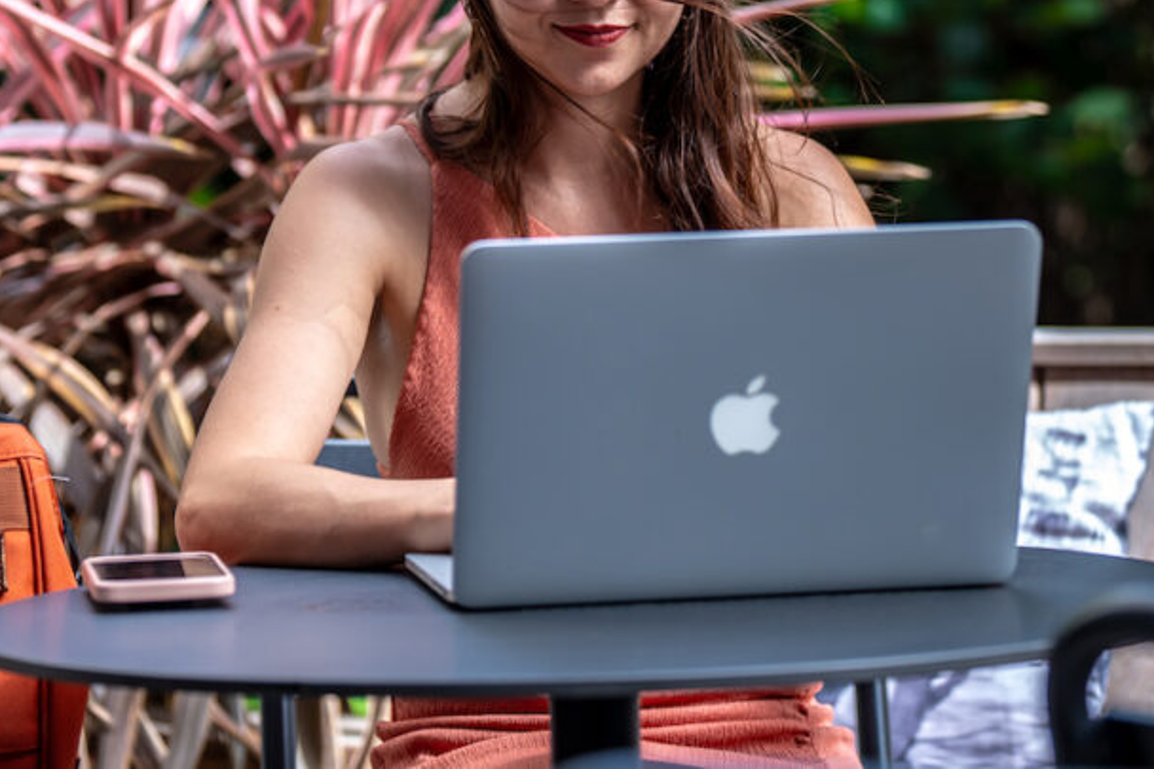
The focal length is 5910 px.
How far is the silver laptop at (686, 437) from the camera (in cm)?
368.5
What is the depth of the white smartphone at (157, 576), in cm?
375.0
